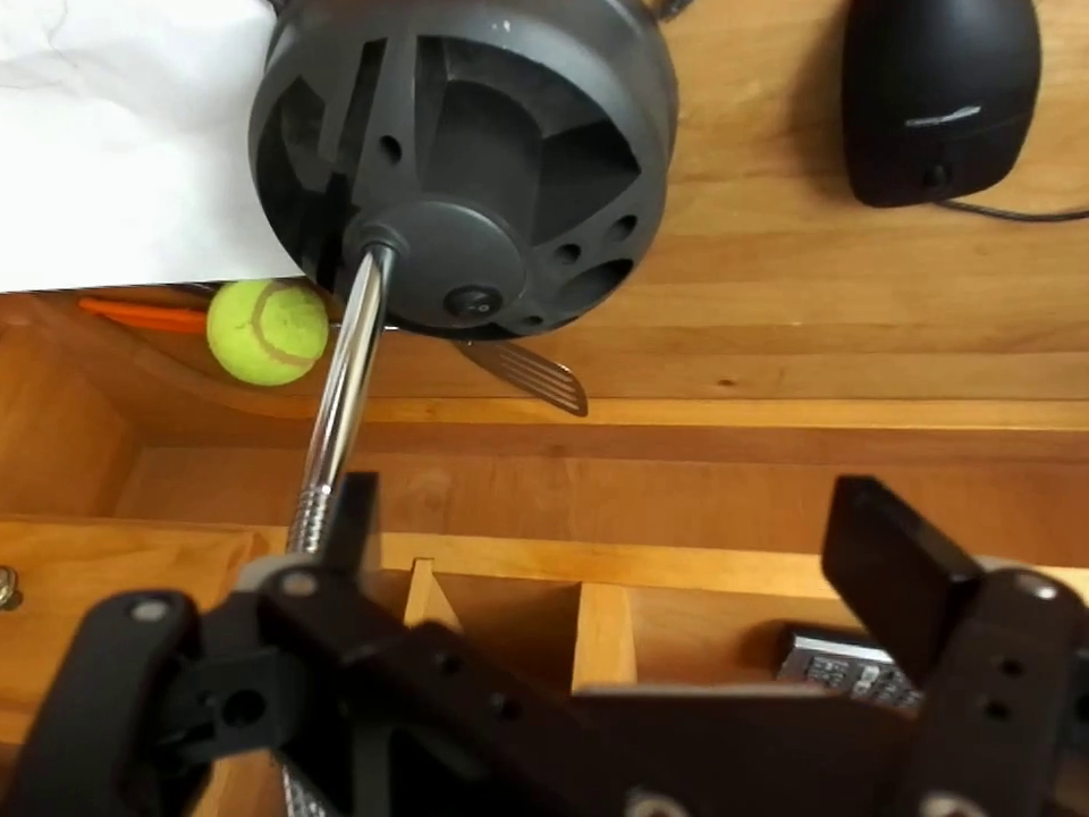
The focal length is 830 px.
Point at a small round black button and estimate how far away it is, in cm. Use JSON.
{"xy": [472, 302], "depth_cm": 31.1}
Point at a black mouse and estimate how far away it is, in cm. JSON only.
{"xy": [943, 102], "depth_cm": 28.1}
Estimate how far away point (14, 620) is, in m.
0.365
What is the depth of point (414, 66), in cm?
26.4
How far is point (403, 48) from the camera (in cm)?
26.4
